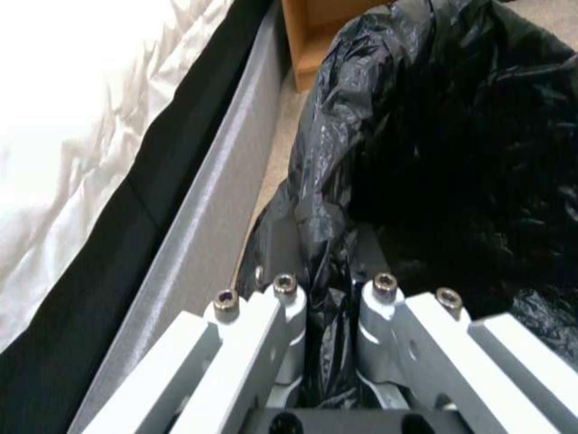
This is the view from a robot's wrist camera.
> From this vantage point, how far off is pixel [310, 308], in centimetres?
10.1 cm.
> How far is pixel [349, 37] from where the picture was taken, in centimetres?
13.8 cm.
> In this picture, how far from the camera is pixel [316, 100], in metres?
0.133 m.
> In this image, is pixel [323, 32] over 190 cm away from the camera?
No.
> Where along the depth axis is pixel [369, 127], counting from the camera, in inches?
5.1 in.
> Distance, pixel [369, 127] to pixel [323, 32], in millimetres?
1130 mm.
